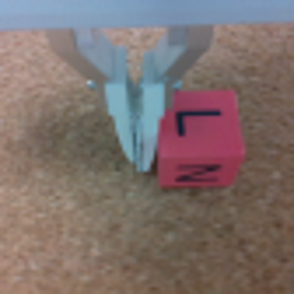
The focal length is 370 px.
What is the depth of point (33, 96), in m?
0.21
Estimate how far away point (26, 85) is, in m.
0.22
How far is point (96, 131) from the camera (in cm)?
20.2
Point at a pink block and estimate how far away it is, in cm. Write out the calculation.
Position in the image: (201, 145)
Edge pixels: (159, 140), (243, 140)
Span in pixels = 243 - 159 = 84 px
Physical span ≈ 3.8 cm
Distance = focal length × physical span / span in pixels = 370 × 3.8 / 84 = 16.7 cm
